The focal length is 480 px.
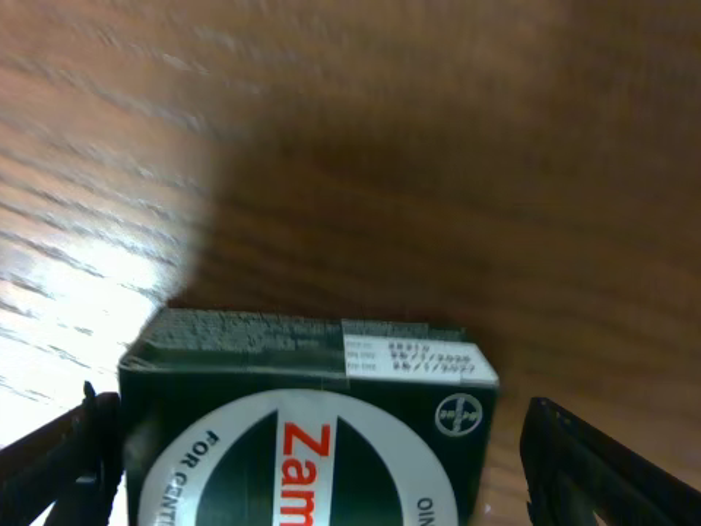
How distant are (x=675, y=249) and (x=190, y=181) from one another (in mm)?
99

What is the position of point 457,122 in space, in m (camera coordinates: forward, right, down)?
(0.091, 0.020, -0.027)

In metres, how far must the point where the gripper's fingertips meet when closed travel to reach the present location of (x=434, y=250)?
0.043

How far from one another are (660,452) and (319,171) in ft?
0.333

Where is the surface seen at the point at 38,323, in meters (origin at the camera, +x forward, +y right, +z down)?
(0.097, -0.066, 0.013)

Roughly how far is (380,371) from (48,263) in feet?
0.232

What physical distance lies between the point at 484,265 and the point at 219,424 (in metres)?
0.060

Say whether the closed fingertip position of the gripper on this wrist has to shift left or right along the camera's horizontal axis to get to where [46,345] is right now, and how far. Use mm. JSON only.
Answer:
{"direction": "left", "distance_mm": 60}

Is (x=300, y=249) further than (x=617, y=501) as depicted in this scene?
Yes

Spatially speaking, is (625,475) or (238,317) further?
(238,317)

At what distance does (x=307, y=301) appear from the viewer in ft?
0.324

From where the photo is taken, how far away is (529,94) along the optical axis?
9.1cm

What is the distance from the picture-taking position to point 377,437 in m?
0.081

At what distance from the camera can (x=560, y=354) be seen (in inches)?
4.14

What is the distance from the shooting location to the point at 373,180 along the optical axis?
93 mm

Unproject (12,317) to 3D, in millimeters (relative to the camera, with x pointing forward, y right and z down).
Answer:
(96, -72, 12)

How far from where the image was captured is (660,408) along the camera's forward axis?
0.361 feet

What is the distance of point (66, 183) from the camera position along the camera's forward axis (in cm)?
9.0

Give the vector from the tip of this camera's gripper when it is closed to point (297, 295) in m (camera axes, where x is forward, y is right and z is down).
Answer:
(0.004, -0.005, -0.028)

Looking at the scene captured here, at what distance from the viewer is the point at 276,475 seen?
80mm

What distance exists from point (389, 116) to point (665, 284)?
0.068 metres

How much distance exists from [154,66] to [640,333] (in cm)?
11.3

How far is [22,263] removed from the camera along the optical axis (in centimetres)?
9.3

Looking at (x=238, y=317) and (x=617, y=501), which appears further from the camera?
(x=238, y=317)
